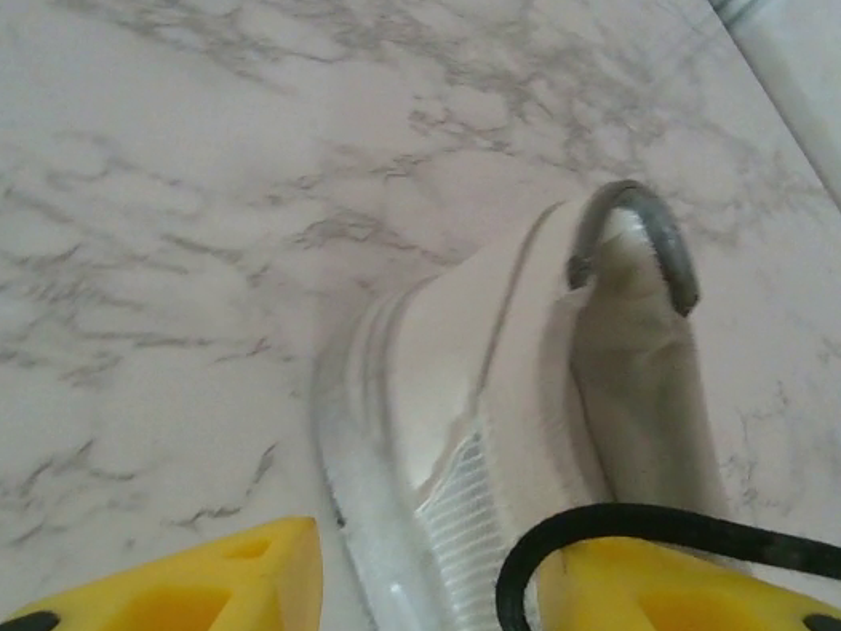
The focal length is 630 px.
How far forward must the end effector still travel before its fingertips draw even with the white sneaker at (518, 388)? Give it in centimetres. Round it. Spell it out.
two centimetres

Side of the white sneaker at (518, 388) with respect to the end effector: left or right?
right

